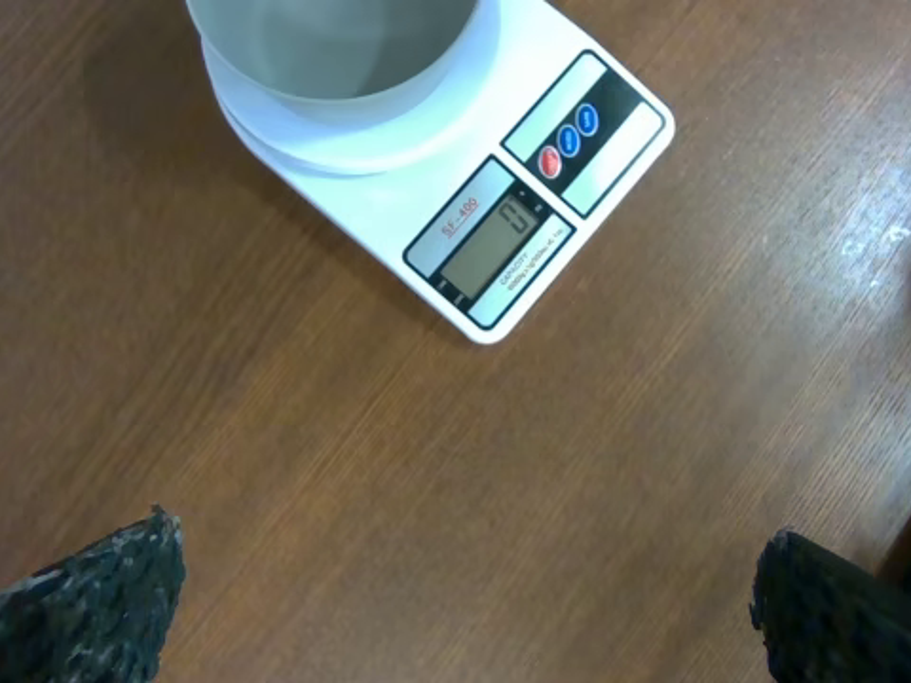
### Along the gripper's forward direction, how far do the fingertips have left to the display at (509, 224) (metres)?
0.221 metres

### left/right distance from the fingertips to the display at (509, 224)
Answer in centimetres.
right by 1.5 centimetres

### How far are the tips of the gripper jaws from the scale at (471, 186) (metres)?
0.228 metres

